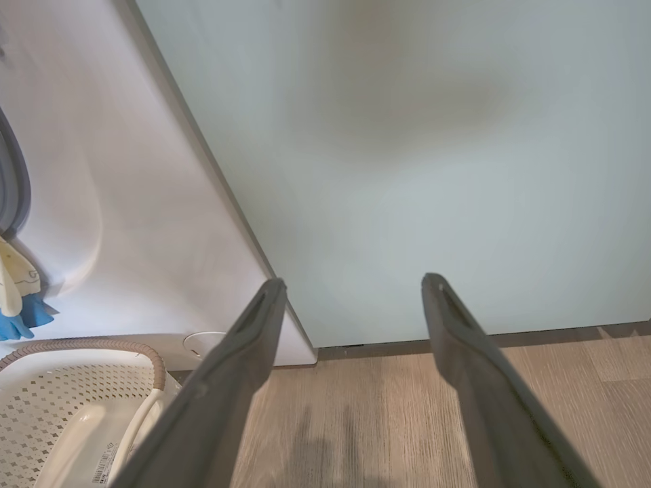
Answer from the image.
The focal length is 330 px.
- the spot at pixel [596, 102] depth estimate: 18.5 cm.
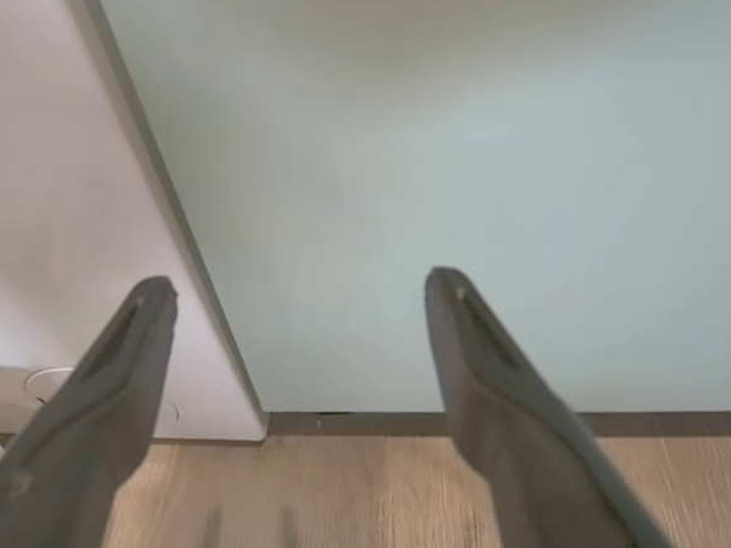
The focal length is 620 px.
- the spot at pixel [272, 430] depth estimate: 50.9 cm.
